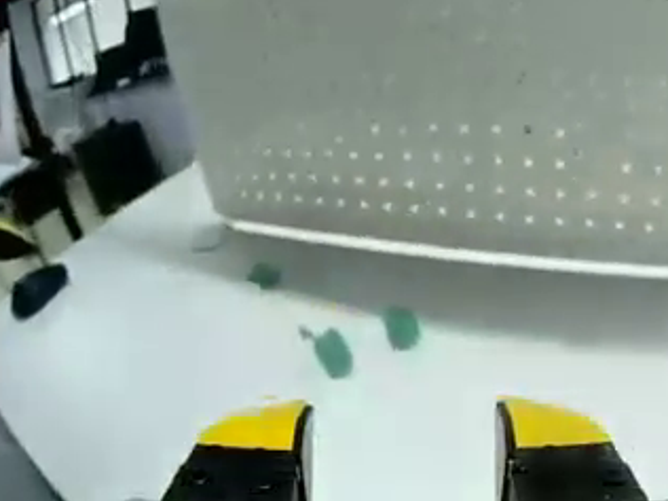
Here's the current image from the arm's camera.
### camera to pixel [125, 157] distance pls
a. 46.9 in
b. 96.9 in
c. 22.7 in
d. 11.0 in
b. 96.9 in

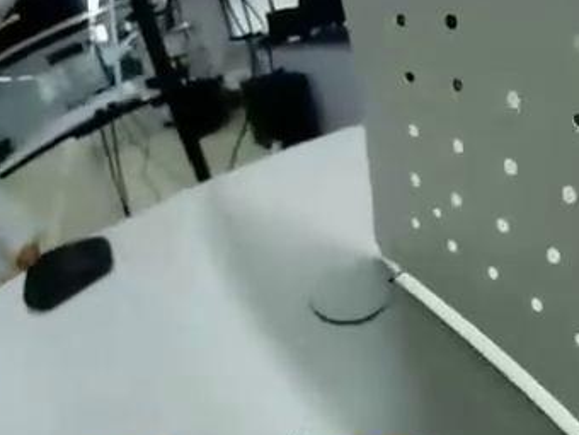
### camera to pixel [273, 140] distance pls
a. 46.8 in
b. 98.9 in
b. 98.9 in

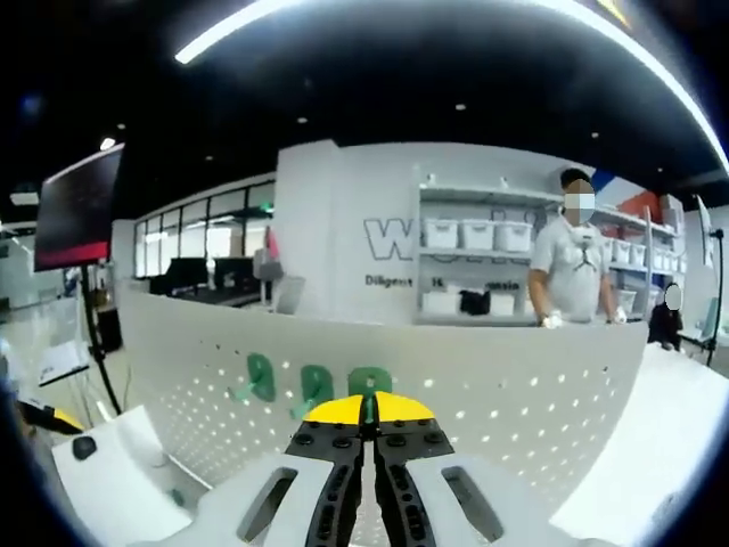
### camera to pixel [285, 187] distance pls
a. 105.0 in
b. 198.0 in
a. 105.0 in

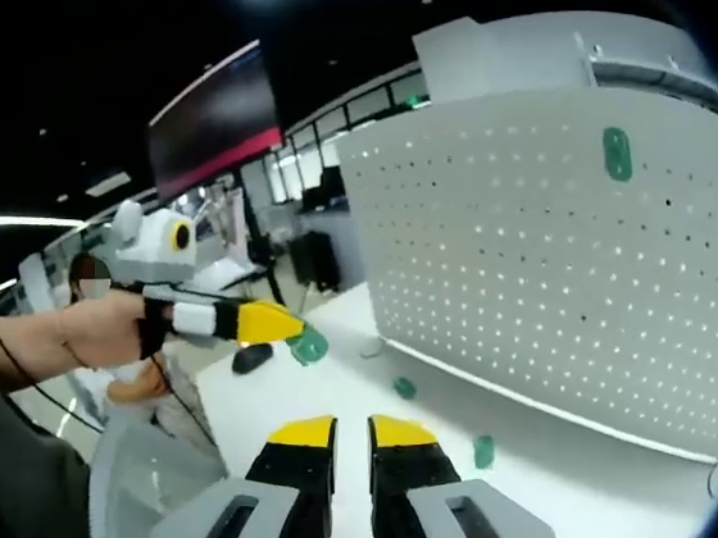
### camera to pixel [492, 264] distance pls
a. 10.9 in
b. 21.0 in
a. 10.9 in

